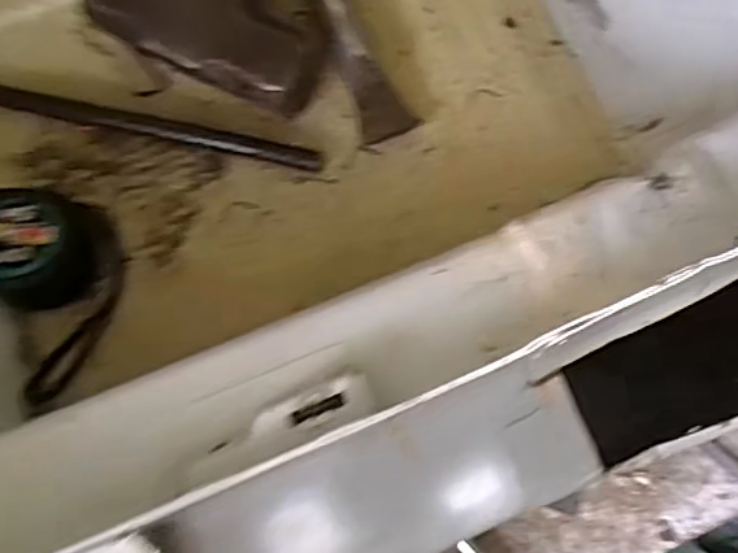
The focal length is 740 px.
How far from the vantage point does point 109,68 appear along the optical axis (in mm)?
477

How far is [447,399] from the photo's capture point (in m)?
0.312

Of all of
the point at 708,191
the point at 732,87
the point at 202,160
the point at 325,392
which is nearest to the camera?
the point at 325,392

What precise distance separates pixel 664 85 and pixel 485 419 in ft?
0.840

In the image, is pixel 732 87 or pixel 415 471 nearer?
pixel 415 471

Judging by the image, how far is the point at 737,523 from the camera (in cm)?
117.4

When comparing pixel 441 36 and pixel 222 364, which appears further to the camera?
pixel 441 36

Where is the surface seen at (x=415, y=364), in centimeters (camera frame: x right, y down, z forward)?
(1.9, 3.7, 30.3)

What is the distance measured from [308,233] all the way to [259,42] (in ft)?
0.364

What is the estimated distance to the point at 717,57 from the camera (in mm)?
430

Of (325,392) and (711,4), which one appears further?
(711,4)

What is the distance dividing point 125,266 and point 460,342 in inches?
9.12

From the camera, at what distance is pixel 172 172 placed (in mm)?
469

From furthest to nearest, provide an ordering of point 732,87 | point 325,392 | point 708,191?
1. point 732,87
2. point 708,191
3. point 325,392

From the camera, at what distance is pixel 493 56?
0.450m

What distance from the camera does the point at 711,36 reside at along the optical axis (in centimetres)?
43.5

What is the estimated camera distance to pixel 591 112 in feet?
1.430

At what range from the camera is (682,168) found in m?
0.336

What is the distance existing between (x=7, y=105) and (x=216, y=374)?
262 millimetres

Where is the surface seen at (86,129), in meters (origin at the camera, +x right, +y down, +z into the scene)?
(-0.173, -0.090, 0.476)

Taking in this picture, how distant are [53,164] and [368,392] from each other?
284mm

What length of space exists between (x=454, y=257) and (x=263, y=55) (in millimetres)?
187

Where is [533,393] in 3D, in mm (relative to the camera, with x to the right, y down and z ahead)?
(71, 51, 311)
